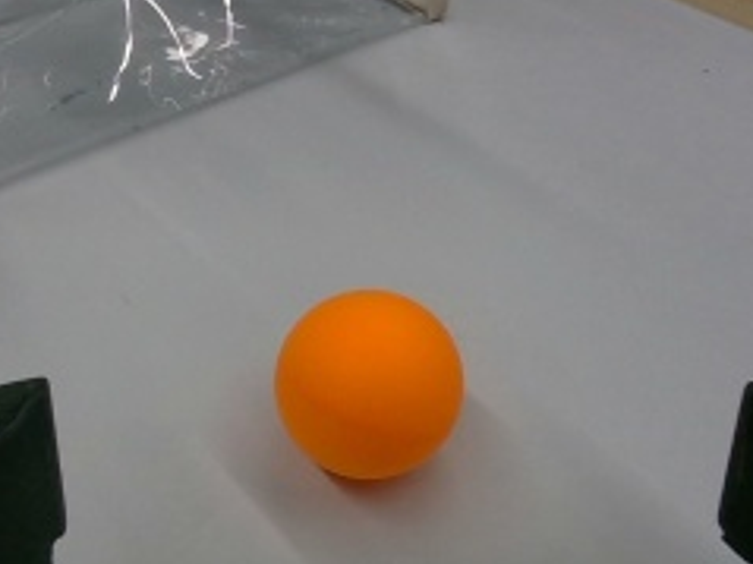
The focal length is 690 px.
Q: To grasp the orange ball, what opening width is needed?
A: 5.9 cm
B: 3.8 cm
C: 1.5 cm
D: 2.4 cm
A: B
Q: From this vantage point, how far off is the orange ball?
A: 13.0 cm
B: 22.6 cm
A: A
